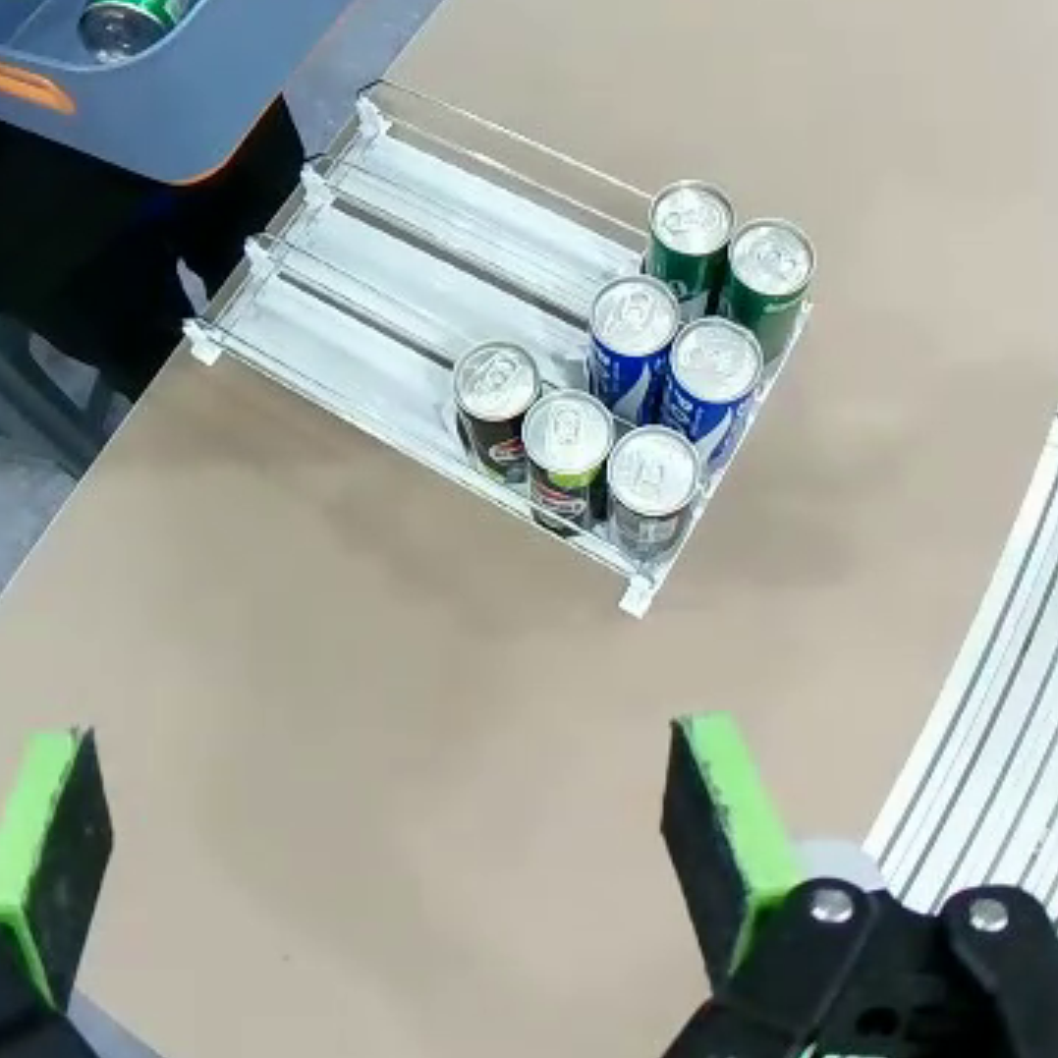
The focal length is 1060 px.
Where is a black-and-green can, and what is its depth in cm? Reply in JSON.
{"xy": [773, 254], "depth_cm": 58.7}
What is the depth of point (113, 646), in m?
0.714
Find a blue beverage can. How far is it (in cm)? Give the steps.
Position in the image: (635, 313)
Edge pixels: (591, 338), (668, 356)
Apparent size = √((668 − 591)² + (356 − 338)²) = 79 px
True size ≈ 4.5 cm
Distance = focal length × true size ÷ apparent size = 1060 × 4.5 ÷ 79 = 60.4 cm
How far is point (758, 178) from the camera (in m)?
0.763
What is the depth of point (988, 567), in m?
0.631
